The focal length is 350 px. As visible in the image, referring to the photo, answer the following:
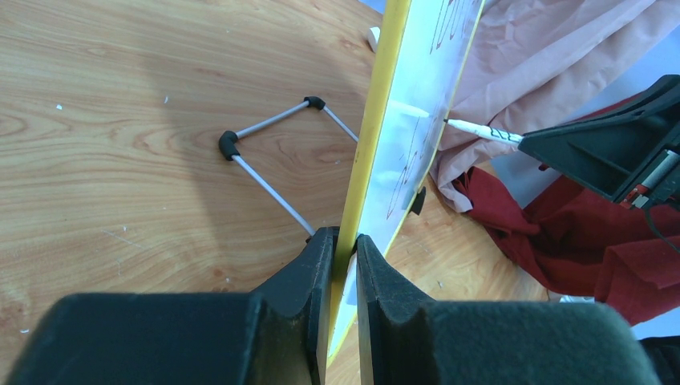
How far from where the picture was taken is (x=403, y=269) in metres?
0.343

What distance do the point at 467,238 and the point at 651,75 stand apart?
48.9cm

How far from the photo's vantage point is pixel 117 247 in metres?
0.177

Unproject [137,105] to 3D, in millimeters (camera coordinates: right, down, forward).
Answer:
(-136, -59, 223)

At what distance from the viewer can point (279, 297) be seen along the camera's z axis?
3.04 inches

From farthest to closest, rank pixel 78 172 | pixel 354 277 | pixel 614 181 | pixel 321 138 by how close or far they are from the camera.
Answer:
1. pixel 321 138
2. pixel 614 181
3. pixel 78 172
4. pixel 354 277

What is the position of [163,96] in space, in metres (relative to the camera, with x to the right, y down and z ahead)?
(-0.128, -0.070, 0.241)

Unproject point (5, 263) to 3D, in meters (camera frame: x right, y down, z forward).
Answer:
(-0.144, 0.028, 0.145)

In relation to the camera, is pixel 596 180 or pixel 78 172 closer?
pixel 78 172

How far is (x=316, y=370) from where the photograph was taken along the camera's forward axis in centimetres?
7.9

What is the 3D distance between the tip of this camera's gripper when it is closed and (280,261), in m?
0.109

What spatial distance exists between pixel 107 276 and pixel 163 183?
6.4 cm

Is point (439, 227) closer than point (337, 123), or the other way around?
point (337, 123)

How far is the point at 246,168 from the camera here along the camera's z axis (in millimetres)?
261

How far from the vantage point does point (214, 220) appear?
0.223 metres

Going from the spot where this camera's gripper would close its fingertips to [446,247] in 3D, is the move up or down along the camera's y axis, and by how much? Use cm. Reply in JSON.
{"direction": "down", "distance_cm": 4.5}

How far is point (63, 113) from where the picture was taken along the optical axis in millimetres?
189

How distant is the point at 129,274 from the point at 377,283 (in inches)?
5.80

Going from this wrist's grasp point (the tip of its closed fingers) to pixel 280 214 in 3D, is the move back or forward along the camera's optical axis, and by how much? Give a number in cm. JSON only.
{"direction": "forward", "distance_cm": 11.6}

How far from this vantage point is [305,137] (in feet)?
1.091

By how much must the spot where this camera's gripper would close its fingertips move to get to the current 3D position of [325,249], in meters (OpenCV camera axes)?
(-0.006, 0.000, -0.032)

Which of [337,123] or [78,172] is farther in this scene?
[337,123]

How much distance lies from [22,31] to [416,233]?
1.168ft

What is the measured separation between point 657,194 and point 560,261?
0.330 m

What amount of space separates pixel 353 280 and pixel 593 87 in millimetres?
413

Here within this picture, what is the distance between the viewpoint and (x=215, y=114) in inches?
10.48

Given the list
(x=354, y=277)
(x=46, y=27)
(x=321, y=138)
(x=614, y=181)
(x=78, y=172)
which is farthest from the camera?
(x=321, y=138)
